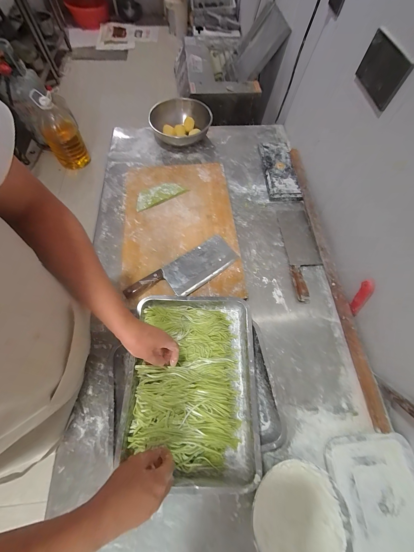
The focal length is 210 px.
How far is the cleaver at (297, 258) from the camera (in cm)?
70.0
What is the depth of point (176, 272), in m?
0.618
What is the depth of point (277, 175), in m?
0.829
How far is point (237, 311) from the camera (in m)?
0.467
